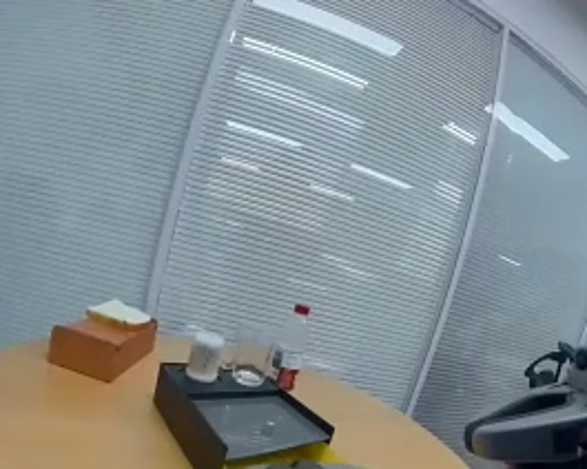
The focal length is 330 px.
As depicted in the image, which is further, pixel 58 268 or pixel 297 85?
pixel 297 85

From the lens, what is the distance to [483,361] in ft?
4.328

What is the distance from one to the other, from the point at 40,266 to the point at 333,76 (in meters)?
1.208

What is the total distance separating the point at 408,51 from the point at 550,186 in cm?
91.4

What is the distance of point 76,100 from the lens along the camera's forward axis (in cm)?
99.2

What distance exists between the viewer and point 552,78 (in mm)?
1415

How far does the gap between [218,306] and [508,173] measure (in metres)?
1.323

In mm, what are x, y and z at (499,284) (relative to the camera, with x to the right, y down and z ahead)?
(905, 195, 1330)

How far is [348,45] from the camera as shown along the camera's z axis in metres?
1.188

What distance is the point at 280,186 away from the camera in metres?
1.137

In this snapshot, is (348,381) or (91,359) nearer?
(91,359)

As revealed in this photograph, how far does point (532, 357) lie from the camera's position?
1390mm

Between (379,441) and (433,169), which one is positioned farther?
(433,169)

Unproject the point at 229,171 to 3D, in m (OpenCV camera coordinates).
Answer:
(-0.211, -0.212, 1.102)

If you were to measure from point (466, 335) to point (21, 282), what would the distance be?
1.733 meters

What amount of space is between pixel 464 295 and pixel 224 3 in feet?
4.737

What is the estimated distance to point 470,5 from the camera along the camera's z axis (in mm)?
1292

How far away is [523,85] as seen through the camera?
1.368 metres

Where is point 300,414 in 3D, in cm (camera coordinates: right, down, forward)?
(1.3, 30.9, 51.8)

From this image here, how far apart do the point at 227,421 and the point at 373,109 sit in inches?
44.67

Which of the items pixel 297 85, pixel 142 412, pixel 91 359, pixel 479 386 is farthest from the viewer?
pixel 479 386

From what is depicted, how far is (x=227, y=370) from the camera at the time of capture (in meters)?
0.584

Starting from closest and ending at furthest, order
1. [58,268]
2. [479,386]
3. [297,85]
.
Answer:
[58,268], [297,85], [479,386]
